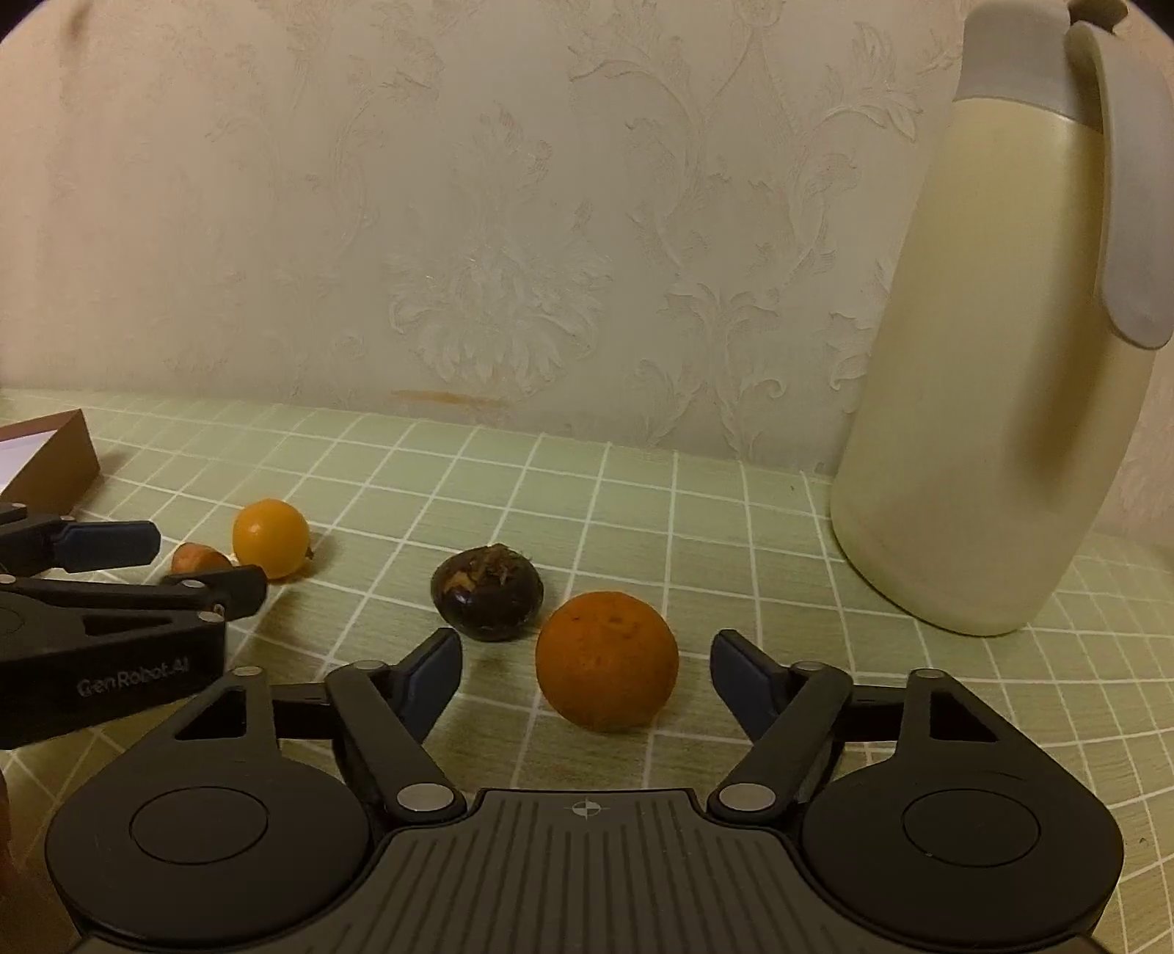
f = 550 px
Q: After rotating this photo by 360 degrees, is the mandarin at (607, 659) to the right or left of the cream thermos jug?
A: Left.
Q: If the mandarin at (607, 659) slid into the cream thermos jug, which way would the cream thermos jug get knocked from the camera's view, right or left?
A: Right.
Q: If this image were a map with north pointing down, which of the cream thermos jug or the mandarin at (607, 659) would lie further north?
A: The mandarin.
